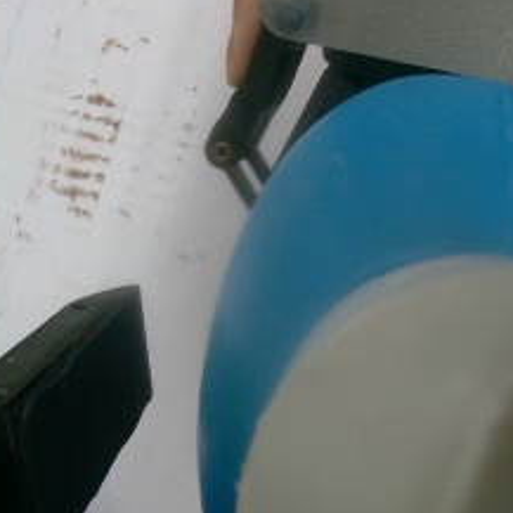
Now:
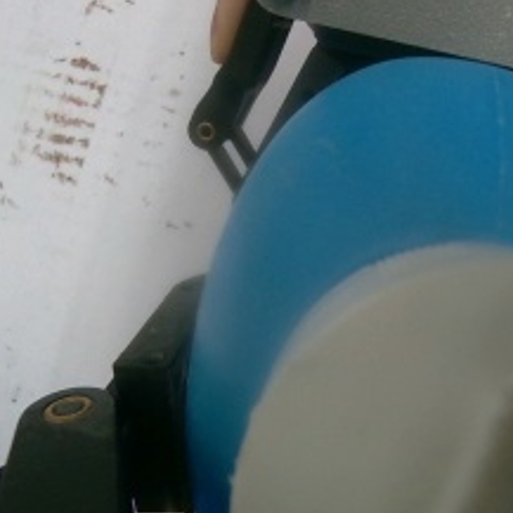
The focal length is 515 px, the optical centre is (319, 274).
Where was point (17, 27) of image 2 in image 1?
[36, 66]
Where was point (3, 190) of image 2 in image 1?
[20, 224]
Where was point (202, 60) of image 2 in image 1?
[215, 93]
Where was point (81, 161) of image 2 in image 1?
[96, 195]
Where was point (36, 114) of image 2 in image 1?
[53, 150]
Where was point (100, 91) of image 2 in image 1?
[115, 126]
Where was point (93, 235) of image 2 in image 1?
[107, 267]
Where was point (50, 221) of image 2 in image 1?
[66, 254]
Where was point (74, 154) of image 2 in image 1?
[89, 189]
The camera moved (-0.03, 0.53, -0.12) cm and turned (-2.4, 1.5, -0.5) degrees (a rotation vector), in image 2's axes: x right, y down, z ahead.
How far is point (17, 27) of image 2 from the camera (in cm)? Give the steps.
In image 1: (36, 66)
Lens distortion: small
With the camera's turn undone = (36, 66) rotated by (2.4, -1.5, 0.5) degrees = (15, 34)
Parallax in y = 34 - 27 = 7 px, too small to triangulate
Depth by eye ≈ 29.4 cm
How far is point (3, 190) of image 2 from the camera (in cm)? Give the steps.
In image 1: (20, 224)
Lens distortion: small
With the camera's turn undone = (20, 224) rotated by (2.4, -1.5, 0.5) degrees = (1, 198)
Parallax in y = 198 - 190 = 8 px, too small to triangulate
Depth by eye ≈ 30.1 cm
